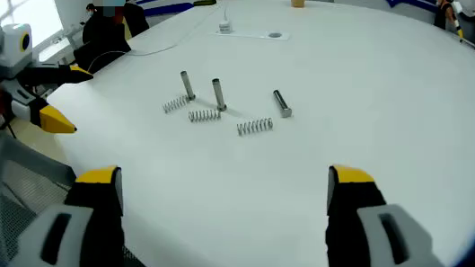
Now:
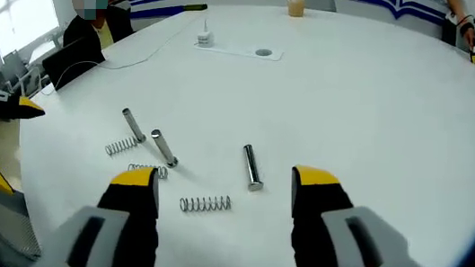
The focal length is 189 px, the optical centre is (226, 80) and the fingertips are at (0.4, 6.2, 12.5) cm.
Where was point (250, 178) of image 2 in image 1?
[282, 108]
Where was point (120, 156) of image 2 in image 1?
[176, 112]
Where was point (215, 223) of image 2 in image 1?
[263, 140]
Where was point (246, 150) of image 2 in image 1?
[275, 94]
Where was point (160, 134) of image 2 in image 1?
[218, 82]
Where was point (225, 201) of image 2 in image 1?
[269, 122]
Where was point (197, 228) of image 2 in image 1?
[251, 144]
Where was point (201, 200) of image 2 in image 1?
[252, 123]
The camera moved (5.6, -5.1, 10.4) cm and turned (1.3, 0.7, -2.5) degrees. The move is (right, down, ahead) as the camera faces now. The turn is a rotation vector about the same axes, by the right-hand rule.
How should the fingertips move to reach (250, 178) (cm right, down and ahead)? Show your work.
Match in image 1: (282, 108)
Lens distortion: too large to triangulate
Depth by eye ≈ 18.0 cm
Right of the camera ≈ 2.6 cm
Down from the camera ≈ 10.4 cm
Offset = (right, down, depth) − fingertips = (2.6, 10.4, 18.0) − (0.4, 6.2, 12.5) = (2.2, 4.2, 5.5) cm
Between the fingers? no
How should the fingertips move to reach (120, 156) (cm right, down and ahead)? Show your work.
Match in image 1: (176, 112)
Lens distortion: too large to triangulate
Depth by eye ≈ 23.0 cm
Right of the camera ≈ -15.5 cm
Down from the camera ≈ 11.2 cm
Offset = (right, down, depth) − fingertips = (-15.5, 11.2, 23.0) − (0.4, 6.2, 12.5) = (-15.9, 5.0, 10.5) cm
Between the fingers? no
